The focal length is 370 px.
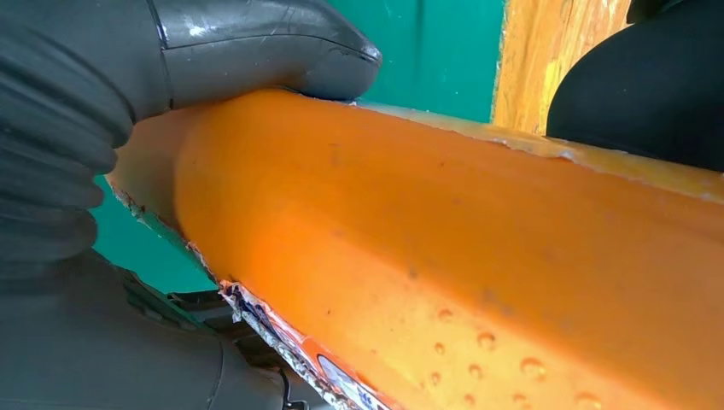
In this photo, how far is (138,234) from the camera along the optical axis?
0.857ft
